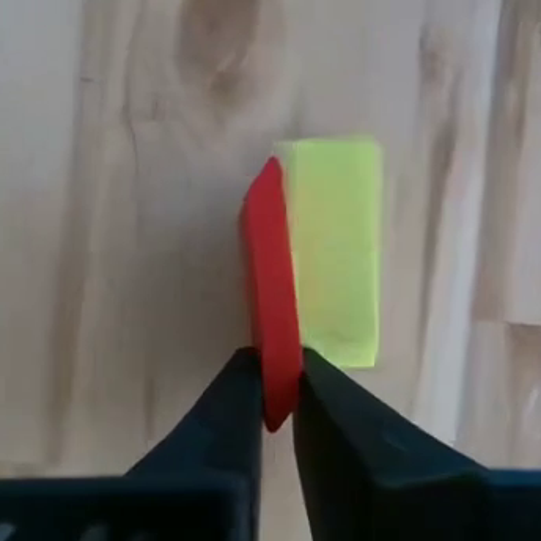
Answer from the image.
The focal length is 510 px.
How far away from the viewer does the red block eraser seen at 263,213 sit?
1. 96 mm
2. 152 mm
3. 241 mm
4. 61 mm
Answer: 1
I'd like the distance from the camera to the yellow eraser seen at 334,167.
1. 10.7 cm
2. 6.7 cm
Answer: 1
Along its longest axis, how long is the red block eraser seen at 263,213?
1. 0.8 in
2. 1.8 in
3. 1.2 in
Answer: 2
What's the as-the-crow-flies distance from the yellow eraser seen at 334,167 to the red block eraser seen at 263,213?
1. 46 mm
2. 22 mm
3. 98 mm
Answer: 2
